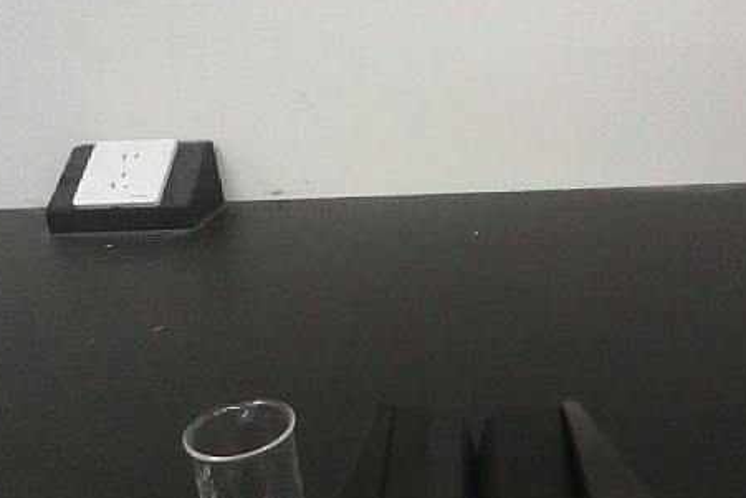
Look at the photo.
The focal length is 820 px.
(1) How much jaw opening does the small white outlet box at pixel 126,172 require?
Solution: Approximately 3.5 in
